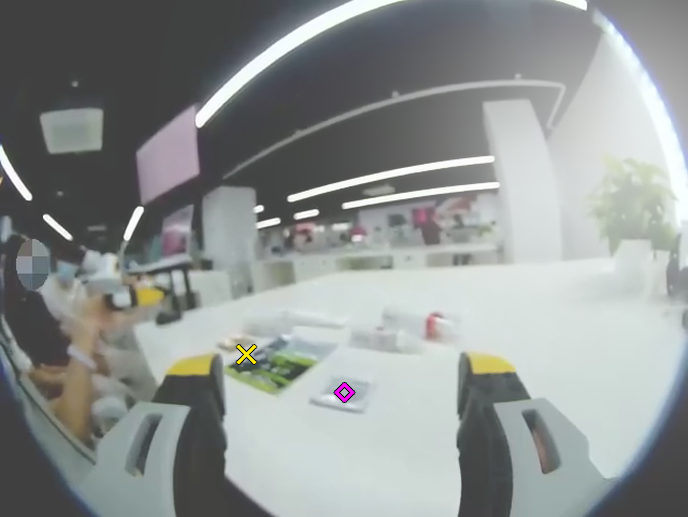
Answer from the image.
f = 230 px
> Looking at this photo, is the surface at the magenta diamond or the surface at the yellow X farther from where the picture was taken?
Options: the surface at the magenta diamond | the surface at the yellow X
the surface at the yellow X
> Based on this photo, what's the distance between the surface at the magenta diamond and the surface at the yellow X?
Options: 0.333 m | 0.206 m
0.206 m
